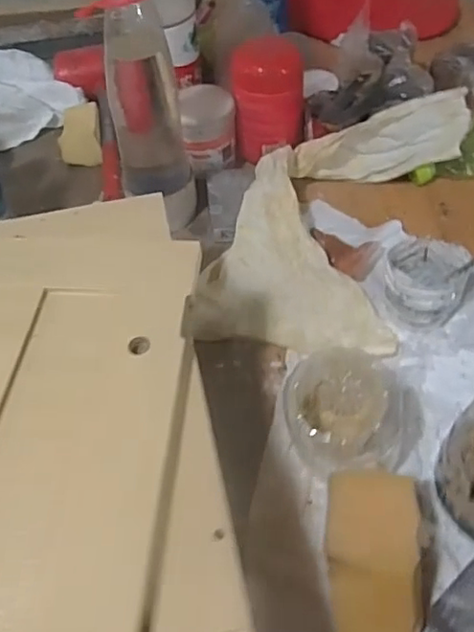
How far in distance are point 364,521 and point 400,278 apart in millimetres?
224

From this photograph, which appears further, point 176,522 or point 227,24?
point 227,24

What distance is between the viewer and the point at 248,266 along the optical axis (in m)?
0.600

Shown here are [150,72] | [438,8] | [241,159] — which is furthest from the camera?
[438,8]

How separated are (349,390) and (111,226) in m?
0.230

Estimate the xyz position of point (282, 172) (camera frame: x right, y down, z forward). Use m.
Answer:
(0.050, -0.157, 0.626)

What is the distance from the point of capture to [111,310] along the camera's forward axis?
40.9cm

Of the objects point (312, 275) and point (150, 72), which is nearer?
point (150, 72)

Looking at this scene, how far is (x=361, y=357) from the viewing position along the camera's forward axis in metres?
0.452

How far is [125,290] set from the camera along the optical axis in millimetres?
421

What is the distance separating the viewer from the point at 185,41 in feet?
2.108

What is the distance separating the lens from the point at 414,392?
521 mm

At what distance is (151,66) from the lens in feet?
1.609

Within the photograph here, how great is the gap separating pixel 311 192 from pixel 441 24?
0.433m

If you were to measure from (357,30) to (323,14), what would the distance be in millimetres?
196

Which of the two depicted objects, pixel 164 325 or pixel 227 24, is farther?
pixel 227 24

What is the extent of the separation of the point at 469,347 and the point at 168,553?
347 mm

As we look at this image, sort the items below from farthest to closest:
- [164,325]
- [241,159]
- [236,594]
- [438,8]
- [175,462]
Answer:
[438,8] → [241,159] → [164,325] → [175,462] → [236,594]

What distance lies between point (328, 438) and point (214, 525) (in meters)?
0.127

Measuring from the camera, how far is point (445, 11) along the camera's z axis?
0.881 m

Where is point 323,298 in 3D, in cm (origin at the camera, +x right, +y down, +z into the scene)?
(8.4, -1.9, 57.4)

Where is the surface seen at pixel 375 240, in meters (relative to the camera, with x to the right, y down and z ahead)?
(0.149, -0.082, 0.623)

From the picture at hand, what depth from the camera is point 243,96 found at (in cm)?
64.0
